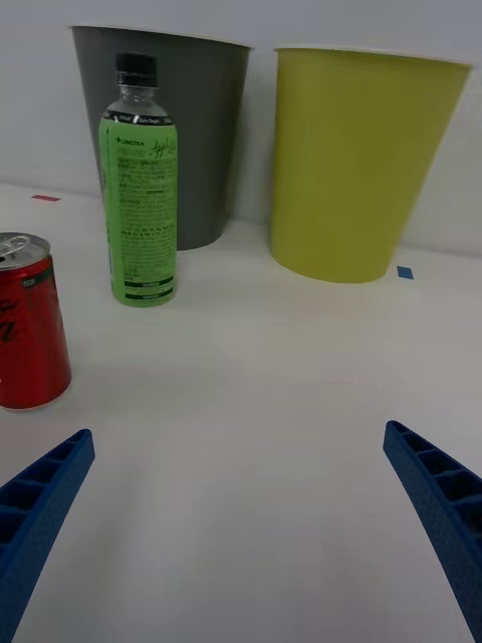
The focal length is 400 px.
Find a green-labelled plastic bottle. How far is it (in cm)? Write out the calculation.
Location: (138, 148)
Endpoints: (138, 53), (138, 305)
Size in pixels = 305 − 53 = 252 px
True size ≈ 20.3 cm
Depth = focal length × true size ÷ size in pixels = 400 × 20.3 ÷ 252 = 32.2 cm
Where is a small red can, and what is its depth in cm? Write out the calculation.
Location: (34, 356)
Endpoints: (35, 236), (35, 406)
Size in pixels = 406 − 236 = 170 px
True size ≈ 10.8 cm
Depth = focal length × true size ÷ size in pixels = 400 × 10.8 ÷ 170 = 25.4 cm
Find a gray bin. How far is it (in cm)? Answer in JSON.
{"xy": [203, 90], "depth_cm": 40.0}
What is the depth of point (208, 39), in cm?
37.3
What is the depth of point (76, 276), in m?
0.42
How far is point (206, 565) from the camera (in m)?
0.19
